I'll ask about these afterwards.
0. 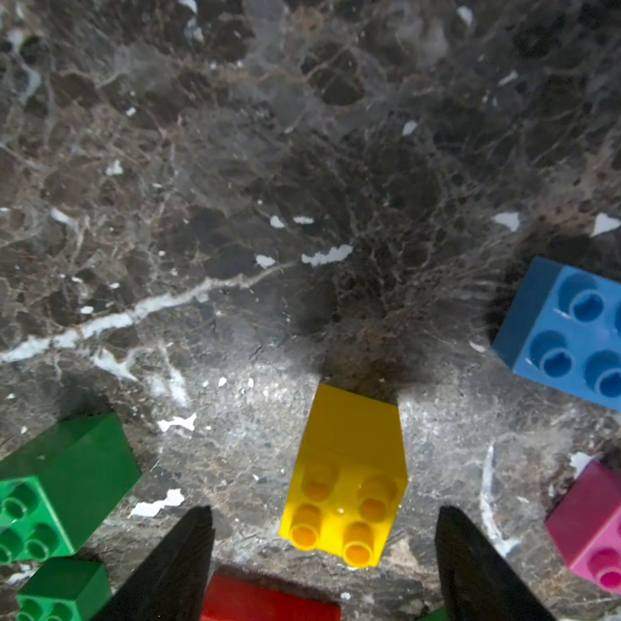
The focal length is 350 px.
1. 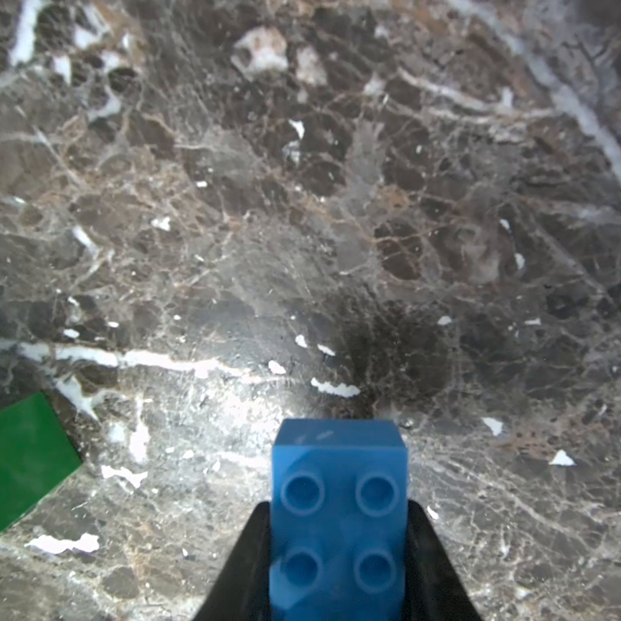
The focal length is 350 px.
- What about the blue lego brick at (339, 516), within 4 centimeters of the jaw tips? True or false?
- True
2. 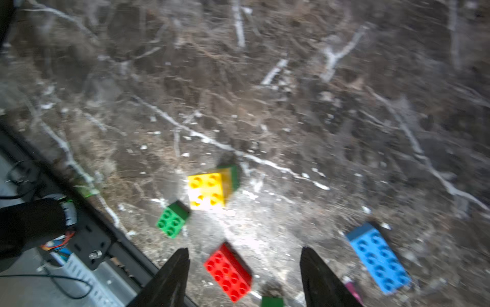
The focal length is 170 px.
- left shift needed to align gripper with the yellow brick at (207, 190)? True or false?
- True
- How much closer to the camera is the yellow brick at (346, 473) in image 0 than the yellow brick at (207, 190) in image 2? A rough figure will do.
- 9 centimeters
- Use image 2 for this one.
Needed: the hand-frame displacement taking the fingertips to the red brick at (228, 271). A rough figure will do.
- 2 centimeters to the left, 14 centimeters down, 8 centimeters forward
